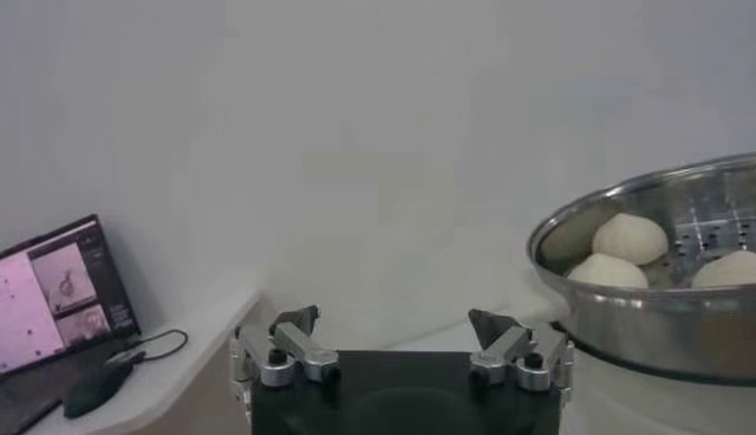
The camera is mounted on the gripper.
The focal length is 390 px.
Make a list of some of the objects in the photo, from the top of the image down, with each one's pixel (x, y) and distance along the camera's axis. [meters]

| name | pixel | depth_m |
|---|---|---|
| metal steamer pot | [706, 210] | 0.439 |
| white steamed bun | [638, 240] | 0.439 |
| white steamed bun | [599, 268] | 0.378 |
| black laptop | [65, 309] | 0.755 |
| black computer mouse | [96, 389] | 0.508 |

